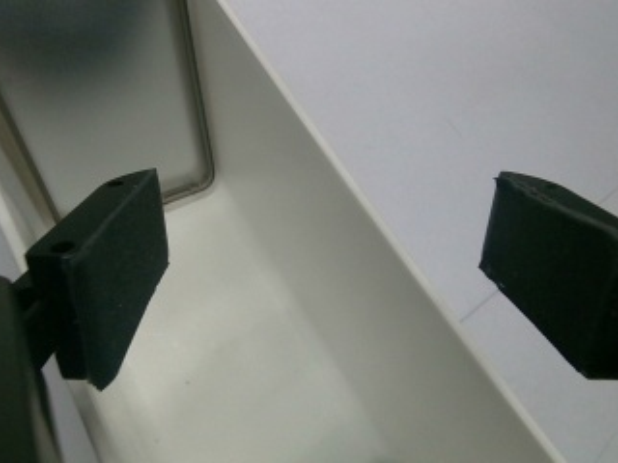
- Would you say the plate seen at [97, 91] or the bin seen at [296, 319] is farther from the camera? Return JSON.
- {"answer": "bin"}
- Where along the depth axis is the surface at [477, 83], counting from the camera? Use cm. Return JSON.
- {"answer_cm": 33.4}
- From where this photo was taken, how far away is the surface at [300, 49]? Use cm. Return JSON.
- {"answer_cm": 30.0}
